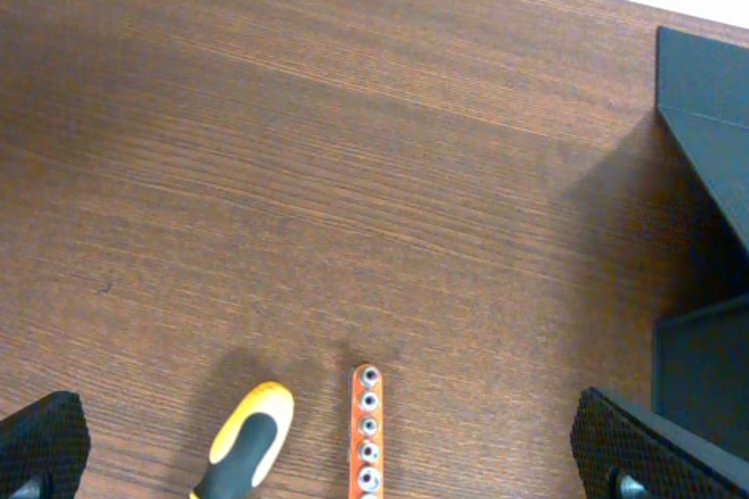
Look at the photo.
(1) Should the TCP slide left or right to align with the screwdriver near (245, 448)?
Solution: left
(2) How far ahead of the fingertips is the screwdriver near (245, 448), measured along the gripper's pointing direction (centimetres)? Digits only.
Solution: 10.5
(3) How should the TCP move vertically in its camera image, up or down, to point straight at the screwdriver near (245, 448)?
Solution: down
